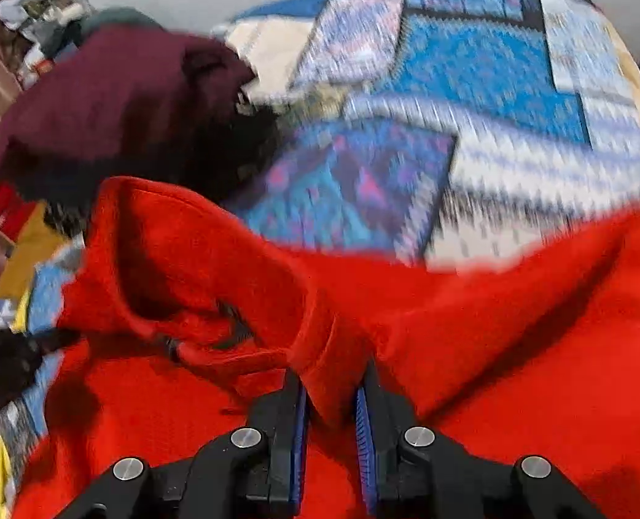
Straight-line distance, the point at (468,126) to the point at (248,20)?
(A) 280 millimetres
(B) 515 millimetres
(B) 515 millimetres
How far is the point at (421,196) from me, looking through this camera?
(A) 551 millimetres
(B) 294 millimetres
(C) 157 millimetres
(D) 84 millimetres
(B) 294 millimetres
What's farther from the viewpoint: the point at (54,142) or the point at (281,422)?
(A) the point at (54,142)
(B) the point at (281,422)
(A) the point at (54,142)
